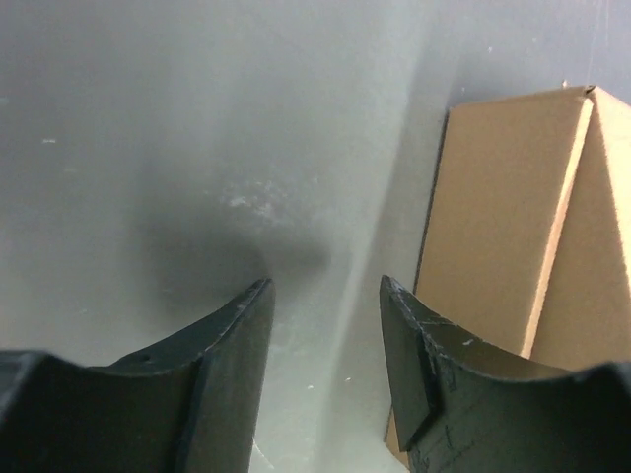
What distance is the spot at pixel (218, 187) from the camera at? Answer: ~134 mm.
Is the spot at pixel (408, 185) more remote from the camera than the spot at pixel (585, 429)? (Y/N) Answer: Y.
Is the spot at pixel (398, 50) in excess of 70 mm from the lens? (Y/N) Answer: Y.
